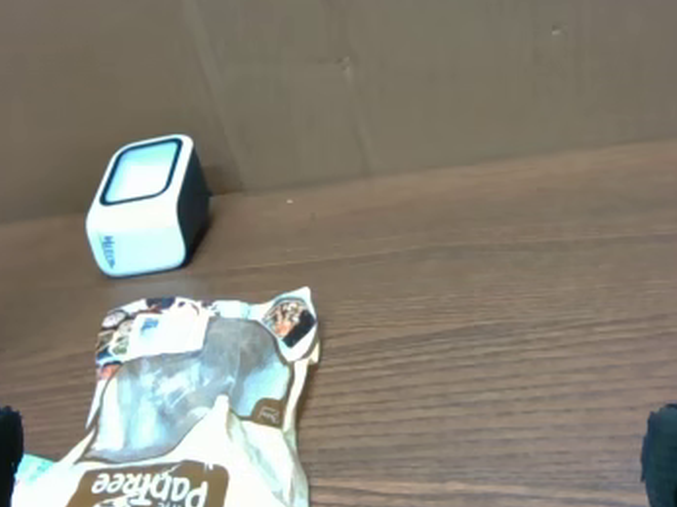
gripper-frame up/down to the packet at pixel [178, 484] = down 7 inches
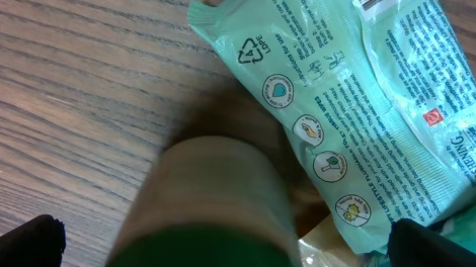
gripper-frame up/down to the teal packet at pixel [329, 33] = up 2 inches
